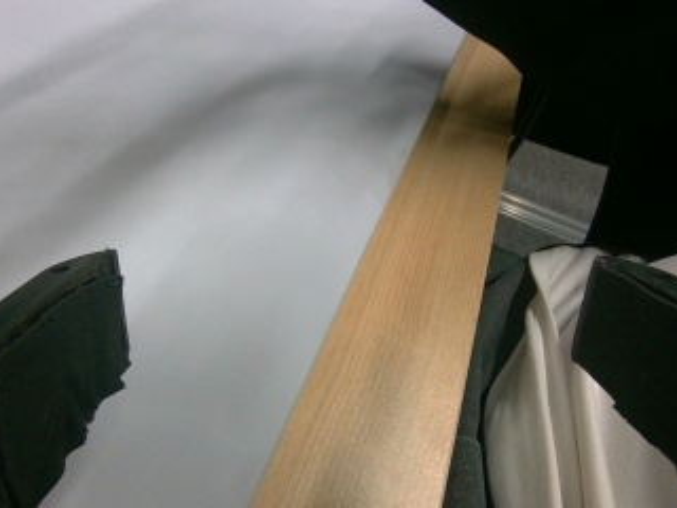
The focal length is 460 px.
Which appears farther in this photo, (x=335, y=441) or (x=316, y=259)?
(x=316, y=259)

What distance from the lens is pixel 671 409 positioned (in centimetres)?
7.4

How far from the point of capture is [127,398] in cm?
13.9

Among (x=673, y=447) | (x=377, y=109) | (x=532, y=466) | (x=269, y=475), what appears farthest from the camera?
(x=377, y=109)

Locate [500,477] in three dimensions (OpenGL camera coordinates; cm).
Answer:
(6.1, -8.4, -17.7)

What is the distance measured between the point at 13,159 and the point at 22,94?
56 millimetres

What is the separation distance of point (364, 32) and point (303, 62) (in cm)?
7.8

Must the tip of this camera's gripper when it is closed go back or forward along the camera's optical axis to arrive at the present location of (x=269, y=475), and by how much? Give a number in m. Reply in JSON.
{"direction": "forward", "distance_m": 0.035}

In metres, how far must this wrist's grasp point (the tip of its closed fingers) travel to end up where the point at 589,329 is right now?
0.052

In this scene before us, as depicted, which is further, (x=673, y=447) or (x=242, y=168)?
(x=242, y=168)

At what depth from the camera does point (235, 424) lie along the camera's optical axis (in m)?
0.142

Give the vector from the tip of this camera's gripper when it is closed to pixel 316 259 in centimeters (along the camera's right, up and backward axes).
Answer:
(-1.1, 0.5, -8.0)

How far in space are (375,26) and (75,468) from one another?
1.171ft

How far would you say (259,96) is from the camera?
26.8 centimetres

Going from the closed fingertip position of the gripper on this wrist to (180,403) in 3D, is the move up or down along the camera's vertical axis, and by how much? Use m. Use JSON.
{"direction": "down", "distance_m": 0.040}

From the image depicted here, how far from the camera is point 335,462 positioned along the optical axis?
157mm

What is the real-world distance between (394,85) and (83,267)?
0.875ft

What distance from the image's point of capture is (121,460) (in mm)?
127

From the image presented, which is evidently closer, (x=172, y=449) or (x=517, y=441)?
(x=172, y=449)

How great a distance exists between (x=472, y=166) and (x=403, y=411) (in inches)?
7.16

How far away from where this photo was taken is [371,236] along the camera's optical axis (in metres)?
0.210

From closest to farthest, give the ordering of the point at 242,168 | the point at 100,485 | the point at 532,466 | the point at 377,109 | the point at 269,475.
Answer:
the point at 100,485, the point at 269,475, the point at 532,466, the point at 242,168, the point at 377,109

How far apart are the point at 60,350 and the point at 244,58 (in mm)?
269

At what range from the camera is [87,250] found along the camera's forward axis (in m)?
0.172

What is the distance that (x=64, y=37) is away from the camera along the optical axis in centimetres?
27.4

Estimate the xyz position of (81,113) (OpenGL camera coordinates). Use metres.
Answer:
(-0.133, 0.073, -0.227)

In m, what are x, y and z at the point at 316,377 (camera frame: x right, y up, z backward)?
(-0.009, -0.048, -0.178)
